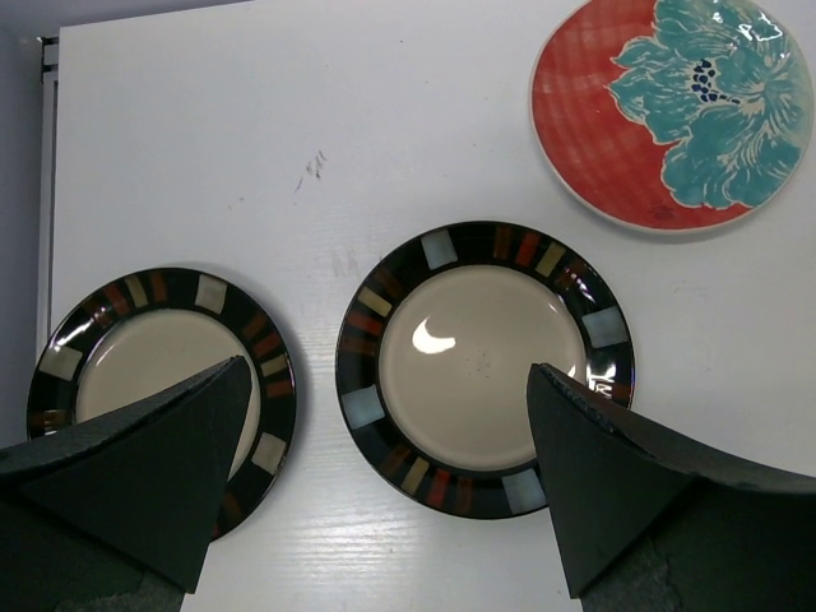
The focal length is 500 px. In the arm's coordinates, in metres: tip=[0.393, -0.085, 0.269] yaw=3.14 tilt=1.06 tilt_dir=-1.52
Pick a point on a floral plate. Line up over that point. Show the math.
Floral plate: pixel (672, 105)
Going straight down, the gripper lands at: (427, 389)
Offset right in the image ≈ 0.201 m
Offset up in the image ≈ 0.232 m
Image right, in the arm's axes = (cos(yaw), sin(yaw)) = (cos(3.14), sin(3.14)) = (-1.000, 0.002)
Image up, in the arm's axes = (-sin(yaw), cos(yaw)) = (-0.002, -1.000)
Move = offset right · image right + offset up · image up = 0.201 · (-1.000, 0.002) + 0.232 · (-0.002, -1.000) = (-0.201, -0.232) m
New position = tip + move = (0.393, -0.085) + (-0.201, -0.232) = (0.192, -0.317) m
Length of the move = √((-0.201)² + (-0.232)²) = 0.307 m
Lined up to begin with (within 0.02 m)? 0.307 ≥ 0.02, so no
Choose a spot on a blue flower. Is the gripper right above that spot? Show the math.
Blue flower: pixel (718, 86)
Going straight down, the gripper lands at: (427, 389)
Offset right in the image ≈ 0.238 m
Offset up in the image ≈ 0.247 m
Image right, in the arm's axes = (cos(yaw), sin(yaw)) = (cos(3.14), sin(3.14)) = (-1.000, 0.002)
Image up, in the arm's axes = (-sin(yaw), cos(yaw)) = (-0.002, -1.000)
Move = offset right · image right + offset up · image up = 0.238 · (-1.000, 0.002) + 0.247 · (-0.002, -1.000) = (-0.238, -0.247) m
New position = tip + move = (0.393, -0.085) + (-0.238, -0.247) = (0.155, -0.332) m
Length of the move = √((-0.238)² + (-0.247)²) = 0.343 m
Lined up (within 0.02 m)? 0.343 ≥ 0.02, so no
